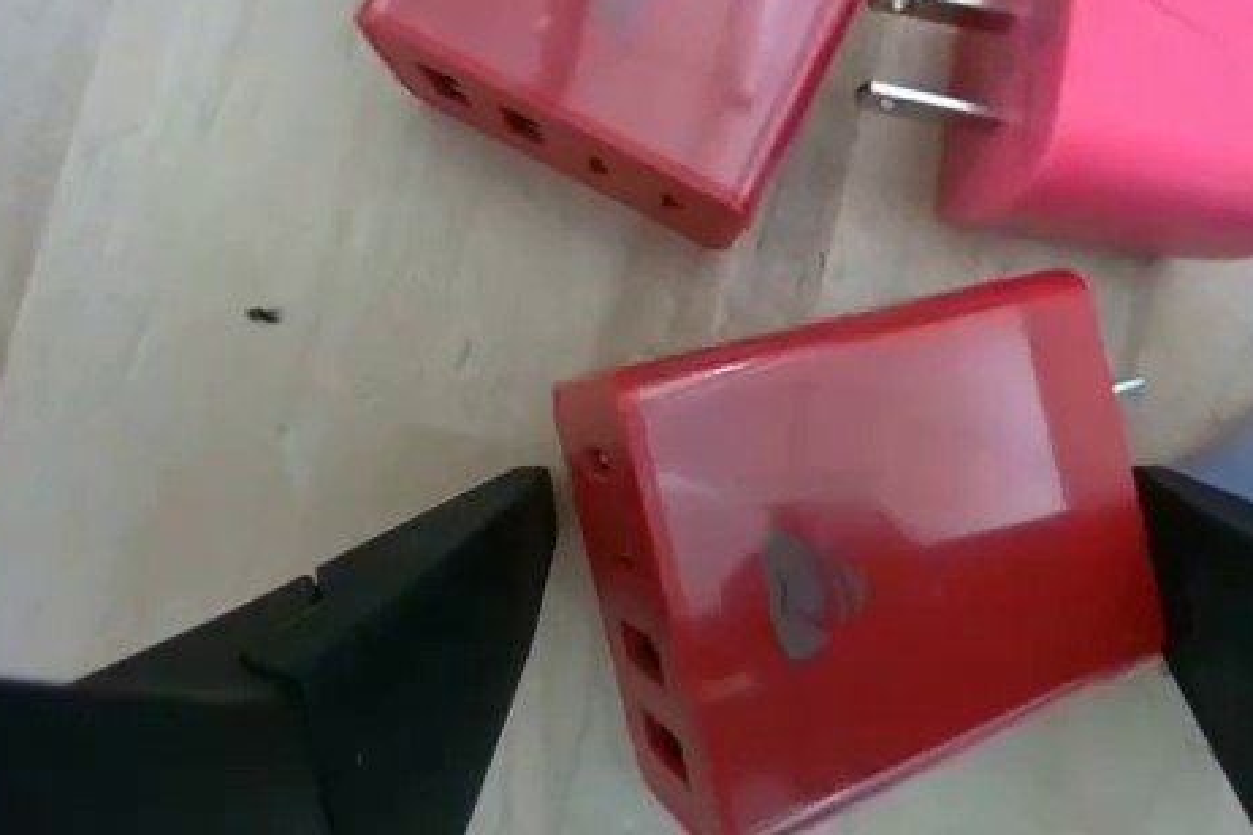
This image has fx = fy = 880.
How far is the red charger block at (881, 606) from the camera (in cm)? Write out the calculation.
True size ≈ 4.5 cm
Opposite edges: (816, 326), (918, 764)
Size in the image = √((918 - 816)² + (764 - 326)²) = 450 px
Distance from the camera = focal length · true size / size in the image = 880 · 4.5 / 450 = 8.8 cm
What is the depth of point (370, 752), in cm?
6.6
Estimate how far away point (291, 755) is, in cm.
5.7
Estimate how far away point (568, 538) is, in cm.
11.0
